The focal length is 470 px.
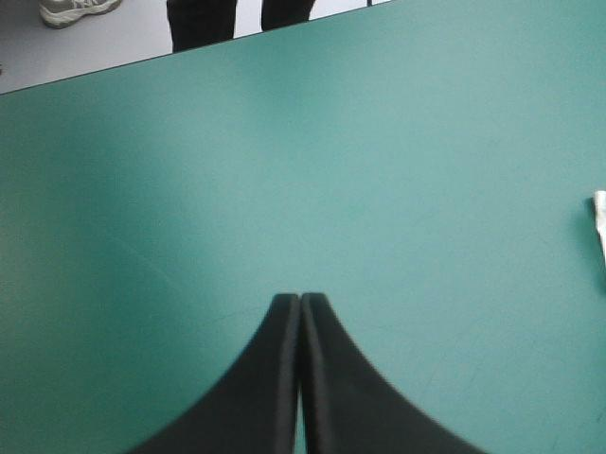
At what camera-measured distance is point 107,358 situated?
42.2 cm

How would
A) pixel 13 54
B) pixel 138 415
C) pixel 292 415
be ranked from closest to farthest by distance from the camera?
pixel 292 415 < pixel 138 415 < pixel 13 54

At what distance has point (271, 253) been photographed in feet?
1.545

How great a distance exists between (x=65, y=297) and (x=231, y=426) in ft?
1.431

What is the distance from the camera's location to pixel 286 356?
8.6 centimetres

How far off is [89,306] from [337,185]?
27.2cm

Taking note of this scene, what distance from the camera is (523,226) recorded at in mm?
495

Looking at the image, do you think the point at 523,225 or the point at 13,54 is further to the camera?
the point at 13,54

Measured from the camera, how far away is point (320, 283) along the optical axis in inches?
18.12

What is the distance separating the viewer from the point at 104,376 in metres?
0.416

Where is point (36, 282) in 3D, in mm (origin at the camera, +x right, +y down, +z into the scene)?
(-248, 75, 447)

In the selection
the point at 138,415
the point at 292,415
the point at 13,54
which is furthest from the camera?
the point at 13,54

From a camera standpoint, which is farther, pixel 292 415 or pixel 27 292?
pixel 27 292

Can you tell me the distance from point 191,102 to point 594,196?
18.07 inches

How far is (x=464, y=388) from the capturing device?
16.68 inches

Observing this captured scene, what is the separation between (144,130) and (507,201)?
1.326ft

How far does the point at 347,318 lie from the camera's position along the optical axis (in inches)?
17.55

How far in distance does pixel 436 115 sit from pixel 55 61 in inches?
56.61

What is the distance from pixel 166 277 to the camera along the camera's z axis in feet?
1.493

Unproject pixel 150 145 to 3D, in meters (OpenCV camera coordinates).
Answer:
(-0.164, -0.065, 0.516)

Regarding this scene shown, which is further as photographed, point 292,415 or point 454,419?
point 454,419

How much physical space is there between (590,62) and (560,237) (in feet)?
0.845

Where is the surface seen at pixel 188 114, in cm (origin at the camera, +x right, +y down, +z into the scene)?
(-12.6, -10.2, 53.6)
